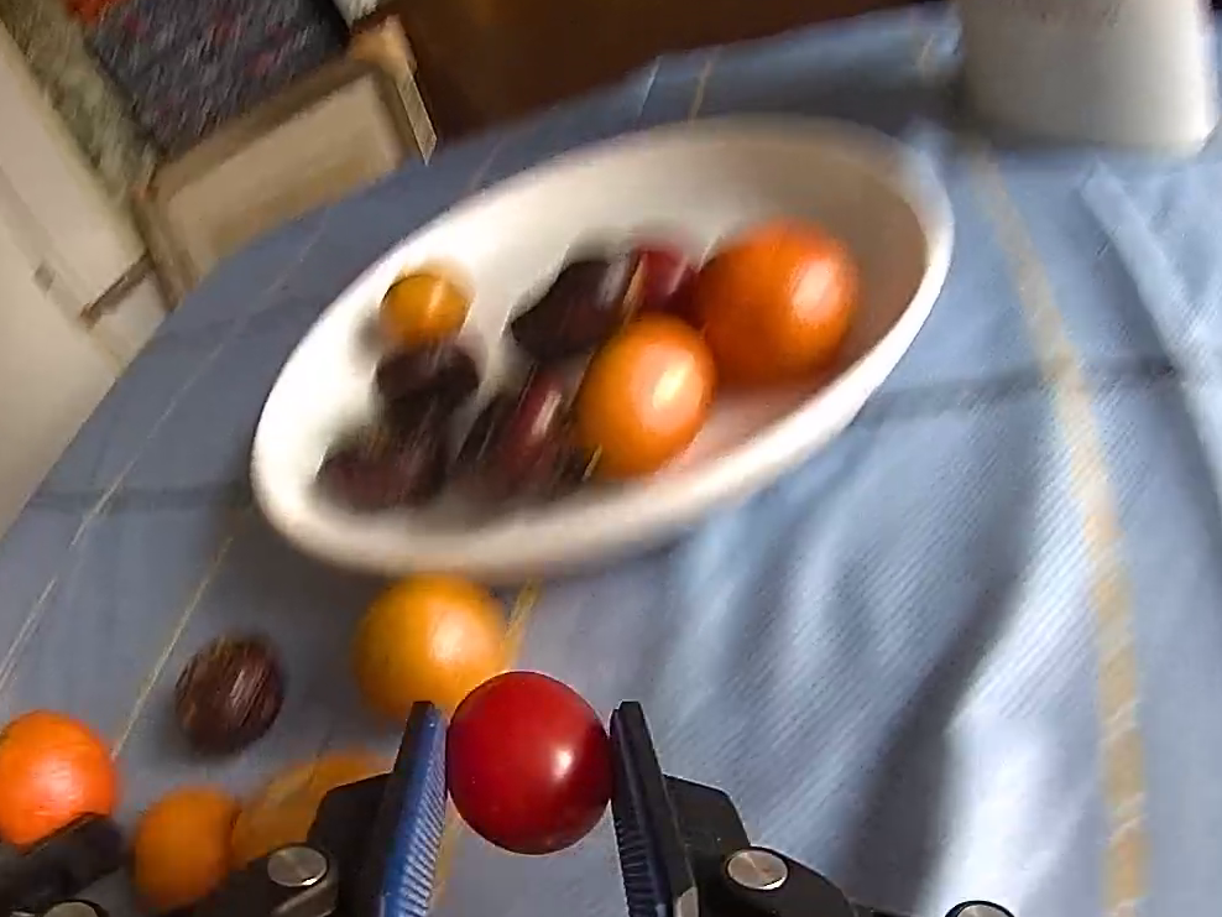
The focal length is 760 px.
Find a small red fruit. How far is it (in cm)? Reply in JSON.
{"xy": [532, 761], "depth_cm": 10.8}
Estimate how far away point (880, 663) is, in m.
0.154
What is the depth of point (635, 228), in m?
0.323
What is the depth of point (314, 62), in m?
1.152
